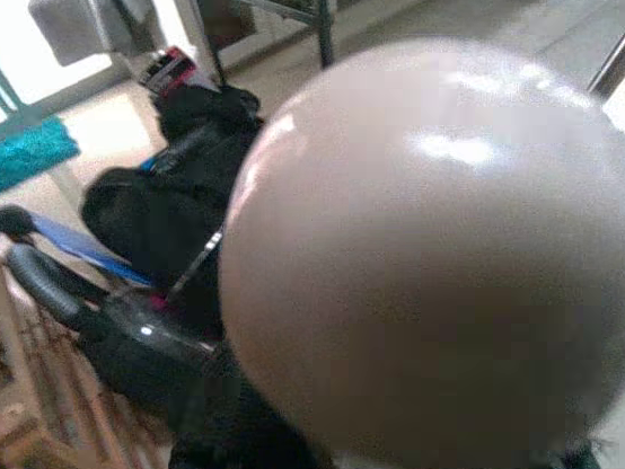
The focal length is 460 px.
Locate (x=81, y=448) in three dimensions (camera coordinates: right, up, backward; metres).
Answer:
(-0.249, -0.231, -0.501)

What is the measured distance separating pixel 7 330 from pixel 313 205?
1.872 feet

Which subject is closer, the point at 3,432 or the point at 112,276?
the point at 3,432

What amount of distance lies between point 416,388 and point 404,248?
0.075 ft

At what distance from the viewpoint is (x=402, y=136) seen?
56 mm

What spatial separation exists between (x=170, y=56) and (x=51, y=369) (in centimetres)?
72.7

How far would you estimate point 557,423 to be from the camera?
0.201ft

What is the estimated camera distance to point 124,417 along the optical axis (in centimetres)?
74.9

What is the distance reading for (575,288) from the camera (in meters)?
0.052

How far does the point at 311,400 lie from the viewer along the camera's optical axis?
0.064 m

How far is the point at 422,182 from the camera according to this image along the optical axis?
53 mm

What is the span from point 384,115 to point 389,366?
0.103ft

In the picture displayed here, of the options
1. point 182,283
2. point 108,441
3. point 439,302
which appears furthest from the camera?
point 182,283

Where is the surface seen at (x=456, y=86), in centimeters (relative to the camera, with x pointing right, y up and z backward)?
(1.9, 1.9, -6.0)

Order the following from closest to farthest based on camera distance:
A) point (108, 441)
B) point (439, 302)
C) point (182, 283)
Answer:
point (439, 302), point (108, 441), point (182, 283)

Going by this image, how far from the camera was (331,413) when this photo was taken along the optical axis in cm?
6.3

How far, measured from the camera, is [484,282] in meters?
0.048

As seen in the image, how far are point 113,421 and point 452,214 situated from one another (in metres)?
0.704

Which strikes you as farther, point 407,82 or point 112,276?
point 112,276

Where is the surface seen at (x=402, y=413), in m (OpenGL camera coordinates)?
(0.012, -0.025, -0.064)

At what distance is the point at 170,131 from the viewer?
1.097 metres

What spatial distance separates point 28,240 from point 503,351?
2.781 feet

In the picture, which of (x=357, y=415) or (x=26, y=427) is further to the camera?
(x=26, y=427)
